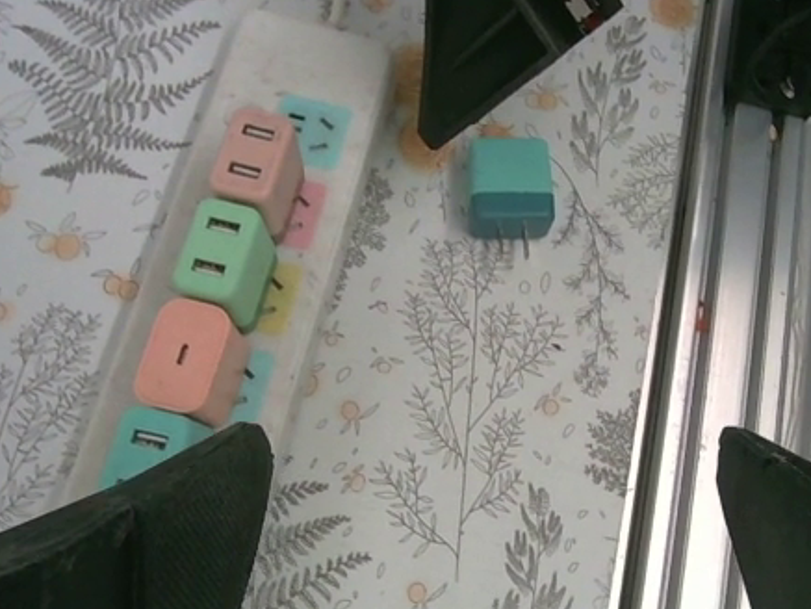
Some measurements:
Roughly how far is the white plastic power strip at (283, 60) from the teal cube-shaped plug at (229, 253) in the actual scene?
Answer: 128mm
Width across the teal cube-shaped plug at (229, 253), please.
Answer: 38mm
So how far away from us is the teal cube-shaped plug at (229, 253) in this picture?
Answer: 278mm
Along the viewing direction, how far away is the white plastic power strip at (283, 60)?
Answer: 352mm
